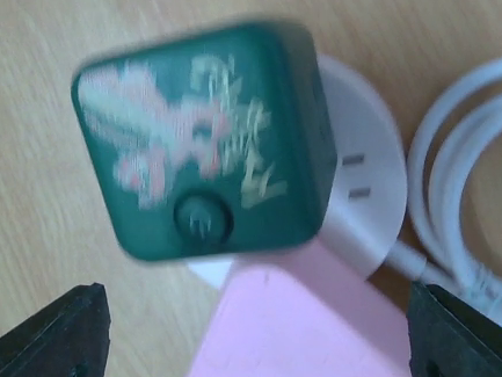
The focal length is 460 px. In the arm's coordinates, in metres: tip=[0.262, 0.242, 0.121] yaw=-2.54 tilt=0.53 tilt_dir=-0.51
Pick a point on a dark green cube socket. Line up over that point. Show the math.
Dark green cube socket: pixel (206, 130)
Going straight down, the gripper lands at: (306, 246)
Error right in the picture ≈ -0.014 m
Error up in the picture ≈ 0.038 m
Picture right, in the arm's axes = (cos(yaw), sin(yaw)) = (cos(-2.54), sin(-2.54)) = (-0.824, -0.566)
Picture up, in the arm's axes = (-sin(yaw), cos(yaw)) = (0.566, -0.824)
Move = error right · picture right + error up · picture up = -0.014 · (-0.824, -0.566) + 0.038 · (0.566, -0.824) = (0.033, -0.023) m
Target = tip + move = (0.262, 0.242) + (0.033, -0.023) = (0.295, 0.219) m
Distance to move = √(0.033² + (-0.023)²) = 0.040 m
Lined up to begin with (within 0.02 m)? 0.040 ≥ 0.02, so no
